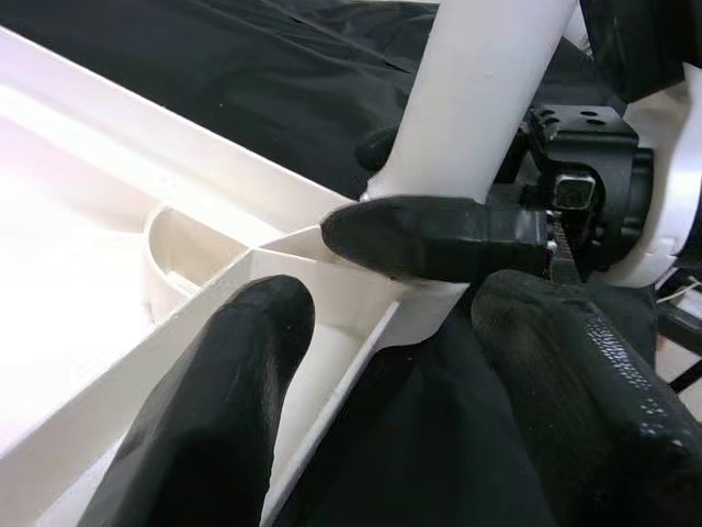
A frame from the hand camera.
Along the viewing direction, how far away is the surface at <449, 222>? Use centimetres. I'd estimate 14 cm.
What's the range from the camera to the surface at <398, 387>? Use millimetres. Roughly 178 mm.
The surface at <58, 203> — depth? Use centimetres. About 20 cm from the camera.
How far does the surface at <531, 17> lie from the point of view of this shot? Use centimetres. Its depth is about 13 cm.
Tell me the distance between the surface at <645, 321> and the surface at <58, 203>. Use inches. That's roughly 13 in.
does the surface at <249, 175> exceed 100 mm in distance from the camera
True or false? true
